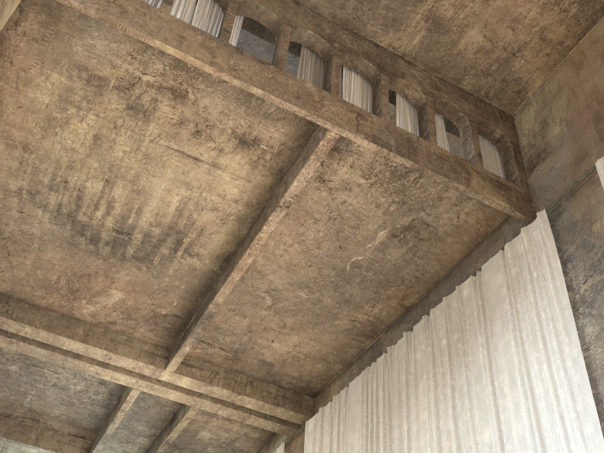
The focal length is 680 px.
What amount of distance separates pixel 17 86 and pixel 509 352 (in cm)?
816

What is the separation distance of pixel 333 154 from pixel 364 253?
2.27 m

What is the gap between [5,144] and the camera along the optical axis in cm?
1094

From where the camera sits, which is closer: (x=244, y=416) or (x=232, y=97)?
(x=232, y=97)

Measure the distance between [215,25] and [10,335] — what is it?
25.8 feet

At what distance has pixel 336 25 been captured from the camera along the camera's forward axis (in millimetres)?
11520

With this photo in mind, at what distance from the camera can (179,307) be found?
1360 cm

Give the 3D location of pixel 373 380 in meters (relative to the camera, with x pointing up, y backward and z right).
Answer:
(-2.99, -12.99, 1.40)

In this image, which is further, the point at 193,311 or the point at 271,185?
the point at 193,311

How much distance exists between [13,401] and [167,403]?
4.02 meters

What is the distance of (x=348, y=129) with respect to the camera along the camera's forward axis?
971cm

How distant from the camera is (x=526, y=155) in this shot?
11.7 metres

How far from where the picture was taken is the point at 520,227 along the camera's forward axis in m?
11.0

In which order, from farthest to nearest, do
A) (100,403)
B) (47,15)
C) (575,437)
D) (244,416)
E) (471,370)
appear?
(100,403) > (244,416) > (471,370) > (47,15) > (575,437)

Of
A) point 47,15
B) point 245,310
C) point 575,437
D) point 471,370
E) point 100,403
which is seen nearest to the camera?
point 575,437

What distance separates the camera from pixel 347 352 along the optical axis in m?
14.3

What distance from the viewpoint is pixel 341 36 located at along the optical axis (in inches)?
446

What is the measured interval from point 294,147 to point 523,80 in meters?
4.41

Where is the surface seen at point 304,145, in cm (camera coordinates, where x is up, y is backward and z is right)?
(123, -1061, 3)

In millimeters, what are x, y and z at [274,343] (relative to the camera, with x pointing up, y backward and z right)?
(-2488, -14265, -574)

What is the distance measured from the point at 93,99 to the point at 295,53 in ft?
11.5

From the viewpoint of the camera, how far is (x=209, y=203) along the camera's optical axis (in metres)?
11.6
